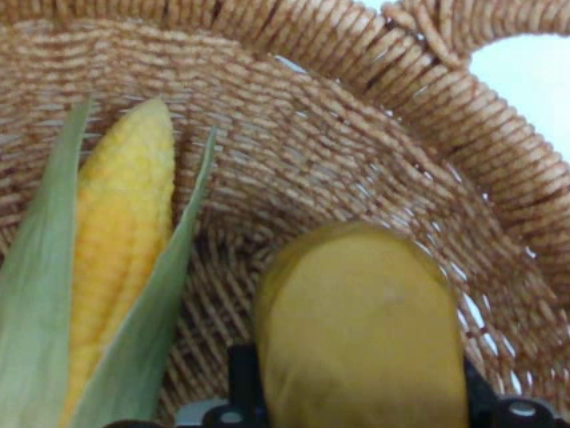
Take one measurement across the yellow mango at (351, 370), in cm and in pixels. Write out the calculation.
Actual span: about 4.0 cm
Edge pixels: (262, 379), (462, 359)
Span in the image = sqrt((462 - 262)^2 + (379 - 359)^2) = 201 px
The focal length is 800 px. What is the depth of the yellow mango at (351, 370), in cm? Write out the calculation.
Depth = focal length * actual span / span in the image = 800 * 4.0 / 201 = 15.9 cm
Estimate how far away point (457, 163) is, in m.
0.20
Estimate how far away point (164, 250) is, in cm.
20.1
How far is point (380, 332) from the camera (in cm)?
16.1
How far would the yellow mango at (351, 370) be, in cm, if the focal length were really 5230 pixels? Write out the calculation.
Depth = focal length * actual span / span in the image = 5230 * 4.0 / 201 = 104.1 cm
